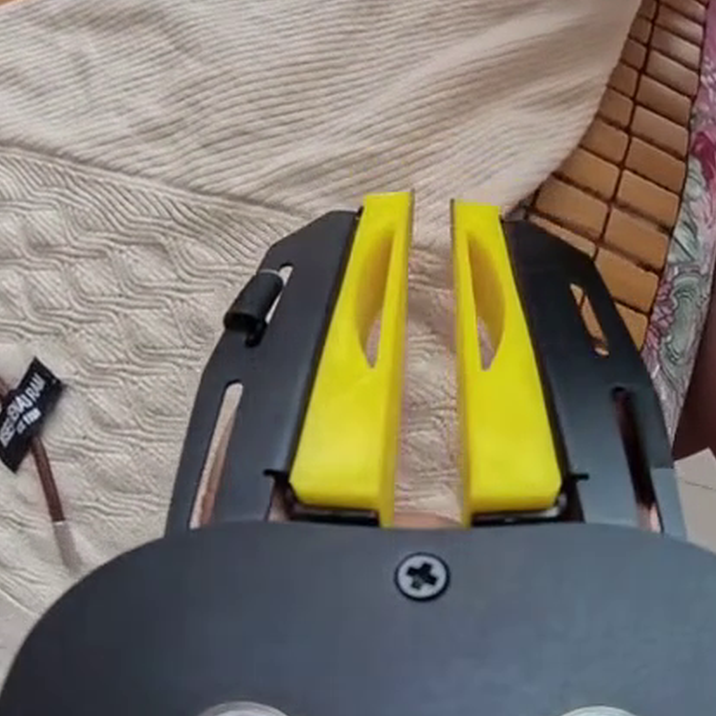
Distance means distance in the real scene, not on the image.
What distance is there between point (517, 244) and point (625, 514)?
5.9 centimetres

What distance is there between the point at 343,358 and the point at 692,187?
24.7cm

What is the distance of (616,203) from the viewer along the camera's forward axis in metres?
0.214

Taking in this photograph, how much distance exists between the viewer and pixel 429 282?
19.3cm

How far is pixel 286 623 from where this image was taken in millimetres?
55

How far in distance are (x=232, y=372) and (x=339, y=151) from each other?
5.64 inches

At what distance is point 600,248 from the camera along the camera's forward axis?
21.4cm

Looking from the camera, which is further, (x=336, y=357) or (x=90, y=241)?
(x=90, y=241)

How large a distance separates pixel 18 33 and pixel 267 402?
10.80 inches

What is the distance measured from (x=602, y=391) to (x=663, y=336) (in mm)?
183

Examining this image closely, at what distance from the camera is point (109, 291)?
0.195 m

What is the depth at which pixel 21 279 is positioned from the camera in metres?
0.194

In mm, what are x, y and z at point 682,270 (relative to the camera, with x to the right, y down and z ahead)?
(171, -37, 220)

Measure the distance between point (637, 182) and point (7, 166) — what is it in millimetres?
320

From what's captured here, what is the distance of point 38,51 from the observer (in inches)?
7.77

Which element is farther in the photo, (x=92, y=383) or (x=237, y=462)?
(x=92, y=383)

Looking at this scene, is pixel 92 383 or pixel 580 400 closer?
pixel 580 400

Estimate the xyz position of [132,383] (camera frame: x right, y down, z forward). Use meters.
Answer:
(-0.092, 0.015, 0.195)

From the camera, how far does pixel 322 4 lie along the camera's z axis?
19.8cm

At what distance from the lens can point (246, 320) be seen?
9.1 centimetres

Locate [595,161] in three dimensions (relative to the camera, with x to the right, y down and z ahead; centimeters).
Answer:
(12.1, -9.5, 21.4)
